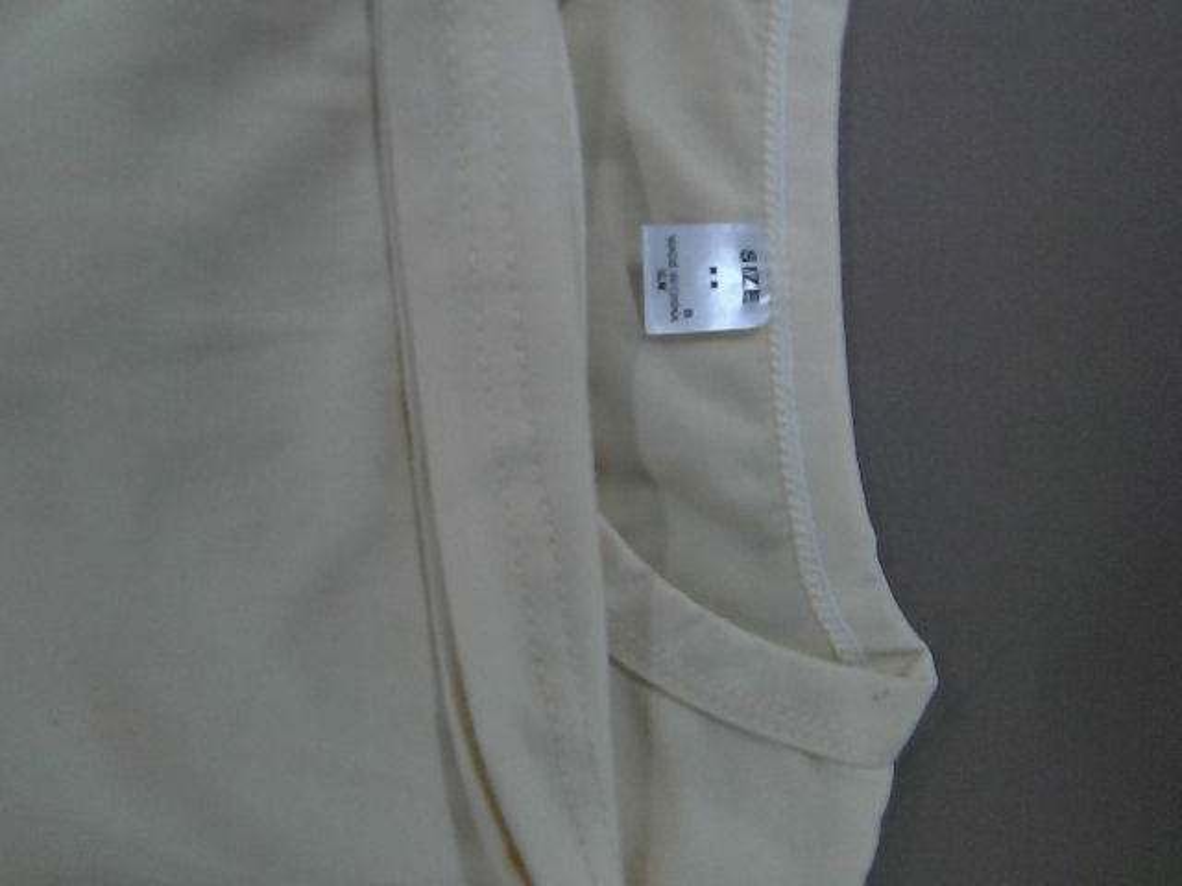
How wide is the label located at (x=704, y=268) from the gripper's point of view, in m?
0.025 m.
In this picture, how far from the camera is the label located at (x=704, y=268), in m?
0.164 m.
